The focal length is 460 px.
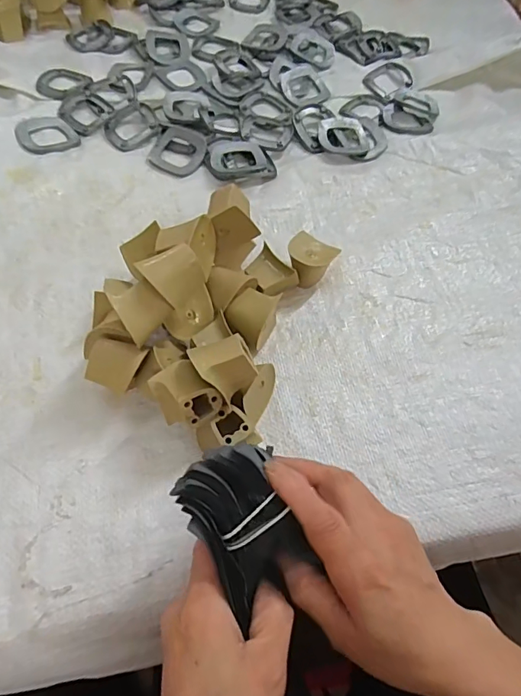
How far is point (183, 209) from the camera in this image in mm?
497

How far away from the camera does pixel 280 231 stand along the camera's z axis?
49.5cm

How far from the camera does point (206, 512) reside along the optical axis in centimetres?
24.6

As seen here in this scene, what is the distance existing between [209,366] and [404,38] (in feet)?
2.13

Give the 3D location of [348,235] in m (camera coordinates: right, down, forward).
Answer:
(0.094, -0.120, 0.495)

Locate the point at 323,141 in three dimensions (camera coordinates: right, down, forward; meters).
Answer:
(0.076, -0.248, 0.561)

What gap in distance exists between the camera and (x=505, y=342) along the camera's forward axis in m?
0.43

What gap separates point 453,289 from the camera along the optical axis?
46.2 centimetres

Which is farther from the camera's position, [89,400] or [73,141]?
[73,141]

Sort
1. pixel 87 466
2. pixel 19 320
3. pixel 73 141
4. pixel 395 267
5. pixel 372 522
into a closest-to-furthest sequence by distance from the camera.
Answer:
pixel 372 522
pixel 87 466
pixel 19 320
pixel 395 267
pixel 73 141

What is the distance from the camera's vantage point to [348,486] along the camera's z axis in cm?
27.1

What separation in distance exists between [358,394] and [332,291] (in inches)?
4.42

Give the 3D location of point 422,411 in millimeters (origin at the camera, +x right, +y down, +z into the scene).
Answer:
(138, 54, 393)

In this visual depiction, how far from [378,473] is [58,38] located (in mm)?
713

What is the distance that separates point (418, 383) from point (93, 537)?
0.29m

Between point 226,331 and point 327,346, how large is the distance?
10.1 cm

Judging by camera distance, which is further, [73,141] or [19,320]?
[73,141]

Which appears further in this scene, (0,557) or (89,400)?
(89,400)

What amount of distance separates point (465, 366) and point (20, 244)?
445mm

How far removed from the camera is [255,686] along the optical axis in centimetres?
21.2

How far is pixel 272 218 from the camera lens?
501 millimetres

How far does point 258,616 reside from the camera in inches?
9.36

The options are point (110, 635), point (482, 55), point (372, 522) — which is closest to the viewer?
point (372, 522)
